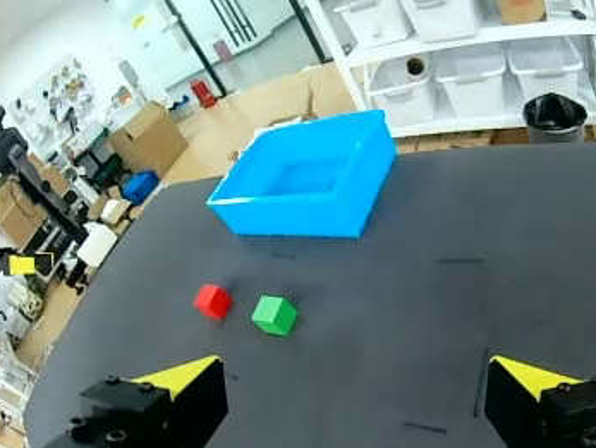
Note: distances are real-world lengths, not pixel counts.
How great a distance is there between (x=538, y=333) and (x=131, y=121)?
358.1 cm

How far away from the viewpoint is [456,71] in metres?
1.374

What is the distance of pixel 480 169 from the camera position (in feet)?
1.270

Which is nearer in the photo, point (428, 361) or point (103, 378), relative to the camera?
point (428, 361)

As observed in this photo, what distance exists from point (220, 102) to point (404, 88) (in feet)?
10.135

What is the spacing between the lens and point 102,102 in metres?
3.958

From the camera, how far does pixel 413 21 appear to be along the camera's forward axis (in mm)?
1161

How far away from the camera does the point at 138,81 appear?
164.65 inches

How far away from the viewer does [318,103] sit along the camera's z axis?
2.556 metres

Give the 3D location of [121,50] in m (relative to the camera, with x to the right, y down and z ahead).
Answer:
(-2.460, -2.261, 4.037)

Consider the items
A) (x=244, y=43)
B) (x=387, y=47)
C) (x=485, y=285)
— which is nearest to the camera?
(x=485, y=285)

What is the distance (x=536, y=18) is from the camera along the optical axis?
3.089 ft

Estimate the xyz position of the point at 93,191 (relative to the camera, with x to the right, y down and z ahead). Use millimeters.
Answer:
(-2159, -346, 3362)

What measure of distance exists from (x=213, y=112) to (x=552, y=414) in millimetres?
4142

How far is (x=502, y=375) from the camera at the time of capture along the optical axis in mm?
85

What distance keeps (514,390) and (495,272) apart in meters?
0.242

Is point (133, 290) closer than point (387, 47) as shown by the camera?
Yes

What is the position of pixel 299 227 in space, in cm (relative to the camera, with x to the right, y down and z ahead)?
(0.2, 0.4, 45.1)

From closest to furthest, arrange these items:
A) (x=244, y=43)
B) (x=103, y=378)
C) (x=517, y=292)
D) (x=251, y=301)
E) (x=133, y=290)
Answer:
(x=517, y=292)
(x=251, y=301)
(x=103, y=378)
(x=133, y=290)
(x=244, y=43)

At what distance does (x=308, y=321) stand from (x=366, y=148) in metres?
0.210

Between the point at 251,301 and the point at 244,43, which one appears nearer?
the point at 251,301

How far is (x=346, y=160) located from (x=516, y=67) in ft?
3.752

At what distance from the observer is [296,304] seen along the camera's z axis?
389 mm
